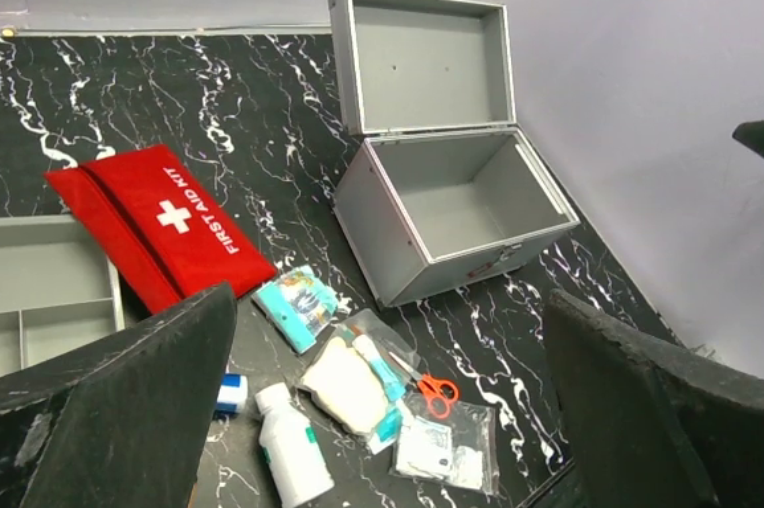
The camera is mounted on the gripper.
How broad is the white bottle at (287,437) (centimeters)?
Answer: Around 4.3 cm
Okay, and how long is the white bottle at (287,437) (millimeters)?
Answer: Around 99 mm
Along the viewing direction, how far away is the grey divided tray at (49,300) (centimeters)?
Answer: Around 44.7 cm
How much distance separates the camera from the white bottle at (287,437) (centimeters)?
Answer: Around 43.5 cm
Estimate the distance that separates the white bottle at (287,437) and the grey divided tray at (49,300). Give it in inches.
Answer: Around 9.4 in
